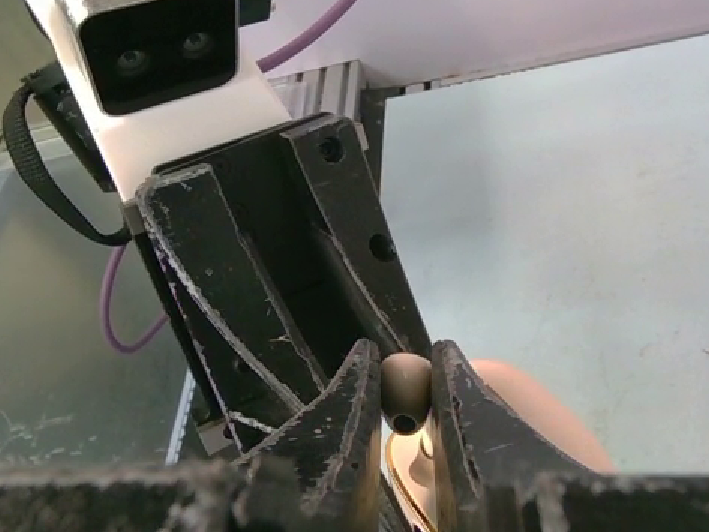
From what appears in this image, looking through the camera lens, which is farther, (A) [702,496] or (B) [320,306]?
(B) [320,306]

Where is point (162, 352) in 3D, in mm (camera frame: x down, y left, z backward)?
(78, 169, -589)

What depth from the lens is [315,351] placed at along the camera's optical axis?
0.216 metres

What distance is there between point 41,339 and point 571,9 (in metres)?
0.644

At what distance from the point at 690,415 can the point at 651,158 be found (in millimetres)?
241

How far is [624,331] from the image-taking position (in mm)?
455

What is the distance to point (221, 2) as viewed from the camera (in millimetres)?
175

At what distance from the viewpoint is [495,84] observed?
2.196 feet

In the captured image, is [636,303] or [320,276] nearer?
[320,276]

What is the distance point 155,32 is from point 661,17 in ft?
2.196

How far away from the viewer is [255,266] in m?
0.183

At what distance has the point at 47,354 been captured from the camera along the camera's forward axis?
2.094 feet

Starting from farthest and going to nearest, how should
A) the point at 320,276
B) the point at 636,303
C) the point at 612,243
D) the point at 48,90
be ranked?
the point at 612,243 > the point at 636,303 > the point at 48,90 > the point at 320,276

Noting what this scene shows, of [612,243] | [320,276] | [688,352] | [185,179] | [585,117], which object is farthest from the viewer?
[585,117]

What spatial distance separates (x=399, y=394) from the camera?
127 mm

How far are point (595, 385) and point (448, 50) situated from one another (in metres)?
0.454

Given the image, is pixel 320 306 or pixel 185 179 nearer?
pixel 185 179

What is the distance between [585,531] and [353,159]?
0.170m

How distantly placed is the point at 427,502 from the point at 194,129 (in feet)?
0.420

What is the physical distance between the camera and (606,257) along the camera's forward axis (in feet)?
1.635

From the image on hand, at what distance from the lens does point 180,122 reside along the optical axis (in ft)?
0.657

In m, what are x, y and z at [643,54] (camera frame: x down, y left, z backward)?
(-0.212, -0.290, -0.624)

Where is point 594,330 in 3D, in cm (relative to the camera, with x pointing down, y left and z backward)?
(4.8, -17.8, -46.5)
